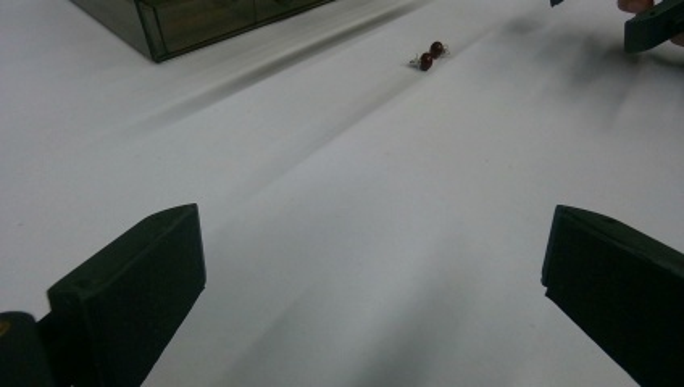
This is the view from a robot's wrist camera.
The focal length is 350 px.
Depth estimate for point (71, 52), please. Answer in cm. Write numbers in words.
Twenty-two centimetres
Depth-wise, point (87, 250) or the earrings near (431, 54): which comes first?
Point (87, 250)
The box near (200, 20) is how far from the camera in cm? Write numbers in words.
Twenty-two centimetres
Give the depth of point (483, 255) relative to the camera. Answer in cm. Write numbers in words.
Fifteen centimetres
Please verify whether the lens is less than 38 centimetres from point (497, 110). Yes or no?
Yes
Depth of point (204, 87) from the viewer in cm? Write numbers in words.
Twenty-one centimetres
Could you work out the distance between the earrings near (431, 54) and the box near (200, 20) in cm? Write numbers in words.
Sixteen centimetres
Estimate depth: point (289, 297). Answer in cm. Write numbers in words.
Thirteen centimetres
